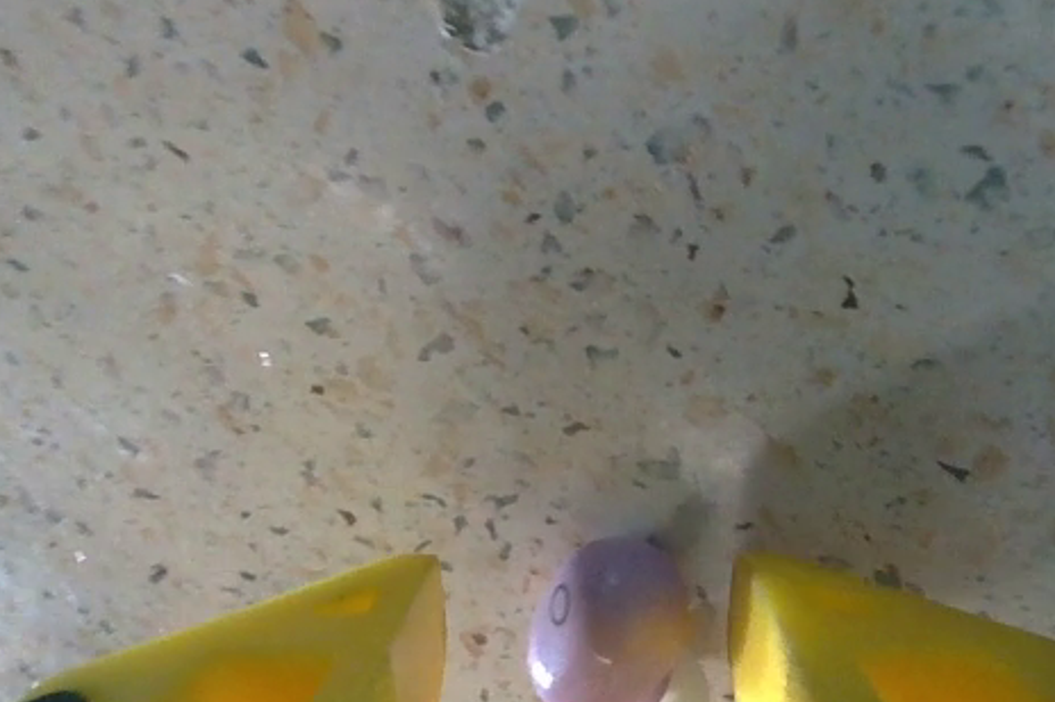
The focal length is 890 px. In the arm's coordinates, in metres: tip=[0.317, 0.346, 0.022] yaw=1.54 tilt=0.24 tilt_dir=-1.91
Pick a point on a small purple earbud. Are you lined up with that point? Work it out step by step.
Small purple earbud: pixel (610, 634)
Spot straight below the gripper: (585, 598)
Error right in the picture ≈ 0.004 m
Error up in the picture ≈ 0.002 m
Picture right, in the arm's axes = (cos(yaw), sin(yaw)) = (cos(1.54), sin(1.54)) = (0.031, 1.000)
Picture up, in the arm's axes = (-sin(yaw), cos(yaw)) = (-1.000, 0.031)
Move = error right × picture right + error up × picture up = 0.004 × (0.031, 1.000) + 0.002 × (-1.000, 0.031) = (-0.002, 0.004) m
New position = tip + move = (0.317, 0.346) + (-0.002, 0.004) = (0.315, 0.350) m
Length of the move = √((-0.002)² + 0.004²) = 0.004 m
Lined up (within 0.02 m)? 0.004 < 0.02, so yes
